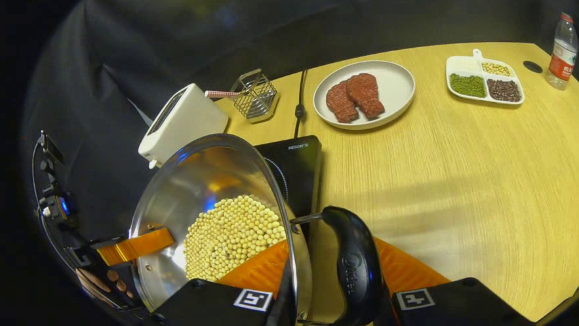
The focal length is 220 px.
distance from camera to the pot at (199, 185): 0.244 metres
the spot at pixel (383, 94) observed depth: 0.355 metres
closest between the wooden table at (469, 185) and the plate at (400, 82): the wooden table
